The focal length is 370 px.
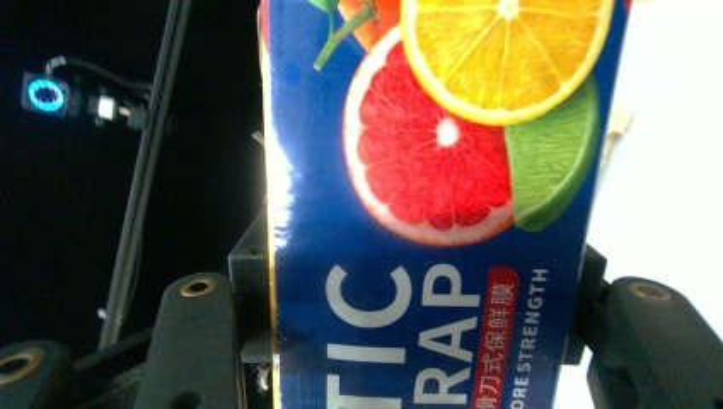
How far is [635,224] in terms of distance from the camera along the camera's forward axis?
10.78 inches

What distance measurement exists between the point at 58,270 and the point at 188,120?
0.468m

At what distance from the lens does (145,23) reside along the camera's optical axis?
0.806 metres

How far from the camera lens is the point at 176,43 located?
2.701 feet

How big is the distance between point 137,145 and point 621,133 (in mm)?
933

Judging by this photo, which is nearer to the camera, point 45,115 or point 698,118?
point 698,118

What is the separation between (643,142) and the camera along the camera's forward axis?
0.280 metres

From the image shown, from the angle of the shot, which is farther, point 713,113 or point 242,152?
point 242,152

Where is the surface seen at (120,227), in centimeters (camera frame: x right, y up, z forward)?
(-58.4, -5.7, 89.3)

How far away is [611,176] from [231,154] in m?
0.863

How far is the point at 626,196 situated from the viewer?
0.928ft

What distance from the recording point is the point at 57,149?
0.811 metres

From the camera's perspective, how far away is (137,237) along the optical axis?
35.42 inches

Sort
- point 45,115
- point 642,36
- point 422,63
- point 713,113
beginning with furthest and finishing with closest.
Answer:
1. point 45,115
2. point 642,36
3. point 713,113
4. point 422,63

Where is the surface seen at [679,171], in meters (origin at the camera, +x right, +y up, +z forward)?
(0.223, 0.023, 0.257)

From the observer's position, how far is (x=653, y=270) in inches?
10.18

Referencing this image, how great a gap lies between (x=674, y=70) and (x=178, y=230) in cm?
98.7
